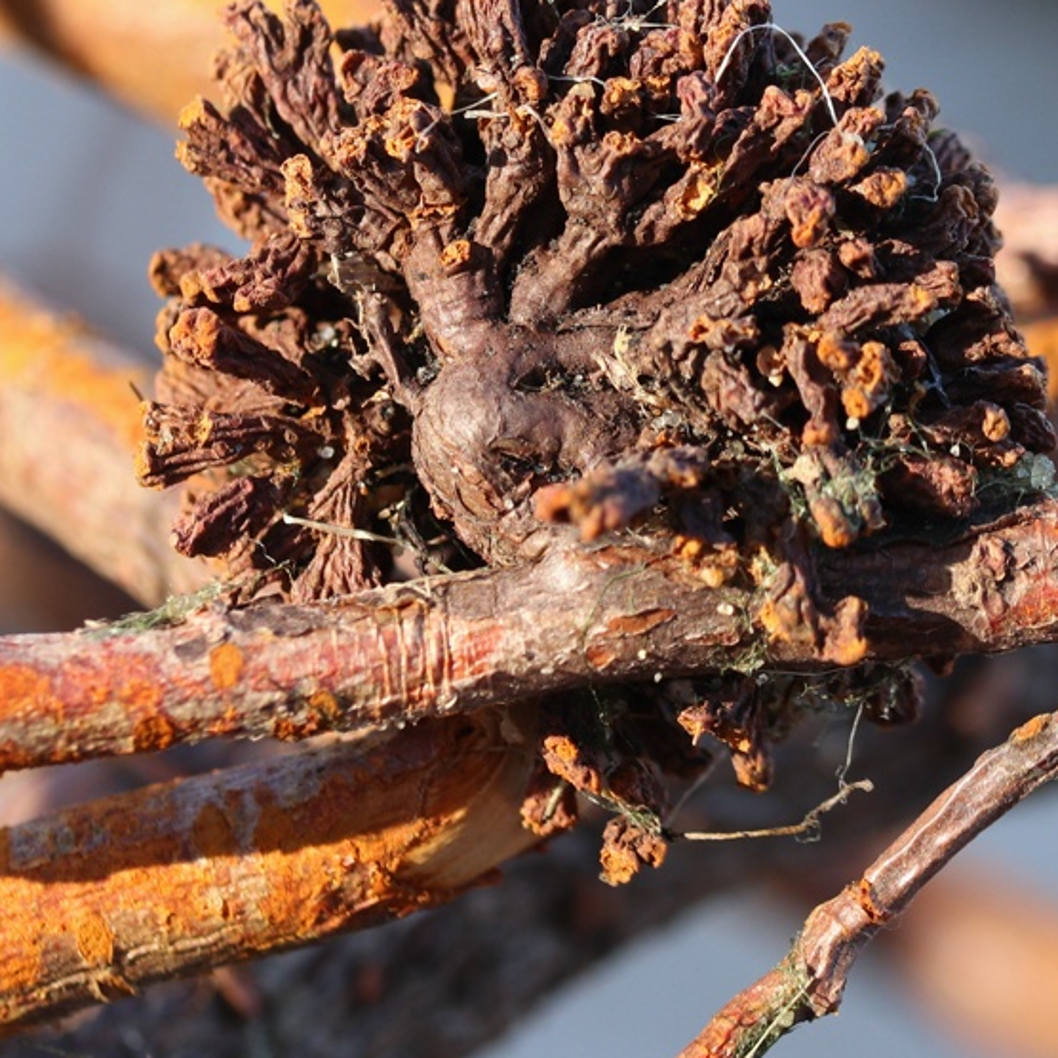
Estimate depth: the spot at [288, 647]. (in cm) Leave out the unit. Answer: 15.7
Estimate depth: the dry plant debris. (in cm) Leave out the unit. Answer: 16.4
Estimate depth: the spot at [297, 676]. (in cm) Leave out the unit. Answer: 15.7
Estimate depth: the spot at [280, 103]. (in cm) Leave out the unit. Answer: 16.7
Estimate depth: the spot at [783, 387]. (in cm) Leave out the unit. Answer: 15.8
How far is the spot at [783, 387] away from the dry plant debris located at [583, 314] (cm)? Leave out the unit. Answer: 1.3
need distance the spot at [288, 647] to the spot at [280, 103]
(in cm) Leave out the unit. Answer: 3.2
